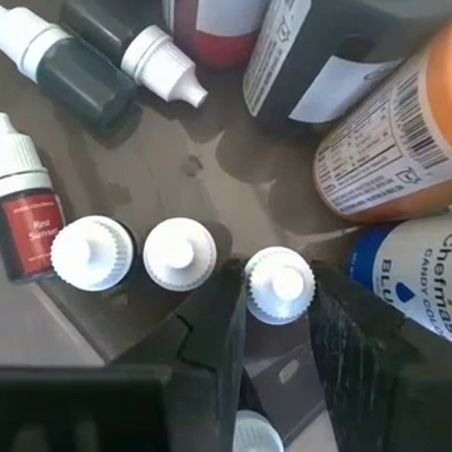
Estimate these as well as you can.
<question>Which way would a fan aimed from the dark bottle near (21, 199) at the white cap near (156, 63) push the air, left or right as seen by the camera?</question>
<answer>Right.</answer>
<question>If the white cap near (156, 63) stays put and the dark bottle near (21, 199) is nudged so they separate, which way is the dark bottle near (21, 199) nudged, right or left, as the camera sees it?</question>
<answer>Left.</answer>
